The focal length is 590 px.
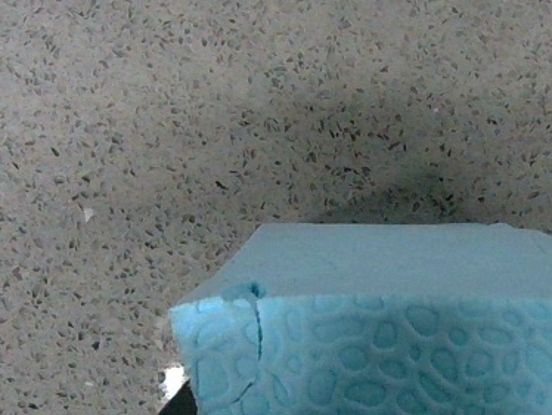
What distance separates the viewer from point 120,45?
195mm

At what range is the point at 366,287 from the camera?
2.71 inches

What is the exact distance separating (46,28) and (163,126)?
0.156 ft

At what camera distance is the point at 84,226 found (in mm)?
195

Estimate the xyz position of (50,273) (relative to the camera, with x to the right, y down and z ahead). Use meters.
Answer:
(-0.071, 0.021, 0.195)

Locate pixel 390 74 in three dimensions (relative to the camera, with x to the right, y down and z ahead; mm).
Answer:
(37, -43, 189)

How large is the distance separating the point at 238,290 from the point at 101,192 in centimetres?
13.4

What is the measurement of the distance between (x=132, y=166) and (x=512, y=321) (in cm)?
15.1

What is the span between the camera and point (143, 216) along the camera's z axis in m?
0.19

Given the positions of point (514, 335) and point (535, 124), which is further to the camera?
point (535, 124)

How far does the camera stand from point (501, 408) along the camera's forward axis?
0.07m

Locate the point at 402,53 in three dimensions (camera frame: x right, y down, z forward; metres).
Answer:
(0.041, -0.050, 0.188)

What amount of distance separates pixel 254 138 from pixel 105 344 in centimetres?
8.1

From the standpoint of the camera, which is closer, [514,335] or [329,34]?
[514,335]

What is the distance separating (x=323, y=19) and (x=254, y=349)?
145mm

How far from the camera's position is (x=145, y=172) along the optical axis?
7.62 inches

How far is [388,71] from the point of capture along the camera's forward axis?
0.619ft

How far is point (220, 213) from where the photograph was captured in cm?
19.2

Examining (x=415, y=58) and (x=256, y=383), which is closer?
(x=256, y=383)

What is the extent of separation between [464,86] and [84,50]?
12.2 cm

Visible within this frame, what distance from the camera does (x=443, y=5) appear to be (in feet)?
0.61
